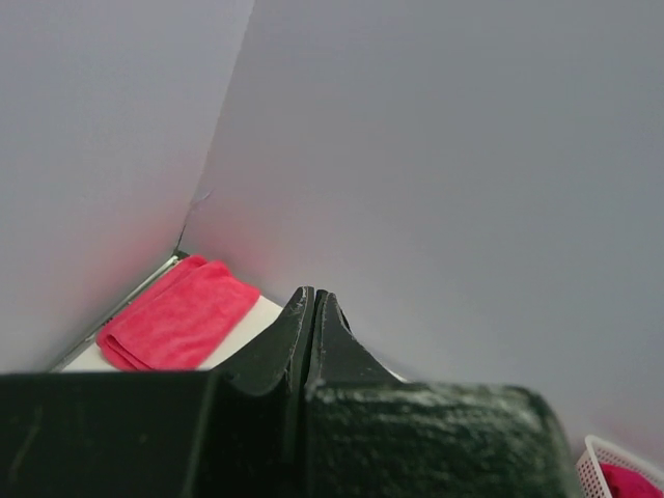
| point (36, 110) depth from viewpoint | 338 mm |
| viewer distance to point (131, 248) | 659 mm |
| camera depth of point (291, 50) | 618 mm |
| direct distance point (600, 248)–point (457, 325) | 280 mm |
